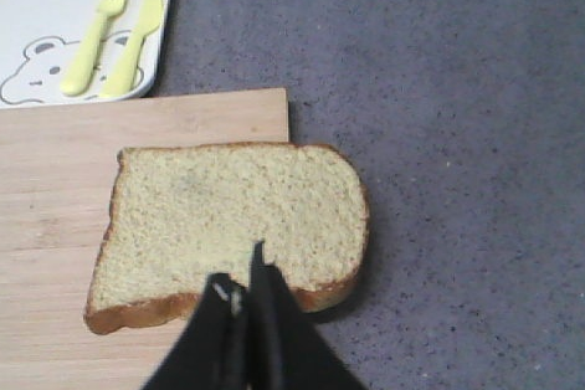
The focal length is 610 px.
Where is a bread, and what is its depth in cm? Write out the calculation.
Pixel: (193, 208)
Endpoints: (102, 241), (366, 229)
Size in the image = √((366 − 102)² + (241 − 229)²) = 264 px
True size ≈ 13.8 cm
Depth = focal length × true size / size in the image = 610 × 13.8 / 264 = 31.9 cm
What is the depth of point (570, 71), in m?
0.428
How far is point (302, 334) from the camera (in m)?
0.088
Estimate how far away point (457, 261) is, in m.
0.329
